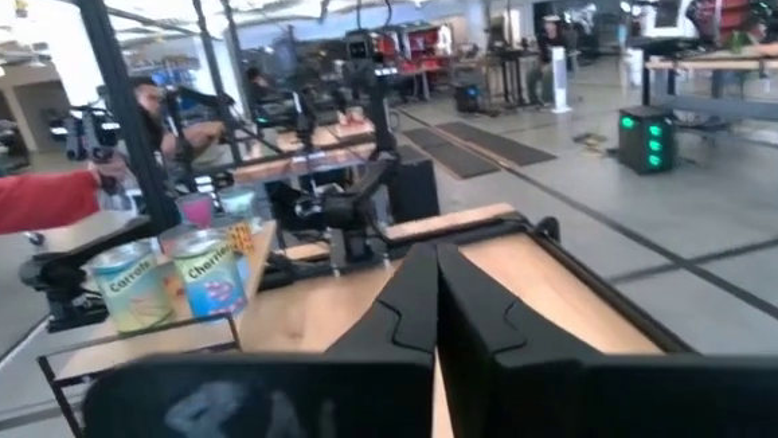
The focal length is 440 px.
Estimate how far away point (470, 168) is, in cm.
440.0
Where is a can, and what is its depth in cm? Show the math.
Location: (135, 296)
Edge pixels: (117, 248), (146, 328)
Span in the image = √((146 − 117)² + (328 − 248)²) = 85 px
True span ≈ 10.3 cm
Depth = focal length × true span ÷ span in the image = 440 × 10.3 ÷ 85 = 53.3 cm
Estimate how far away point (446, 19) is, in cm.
564.5
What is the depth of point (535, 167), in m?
4.151
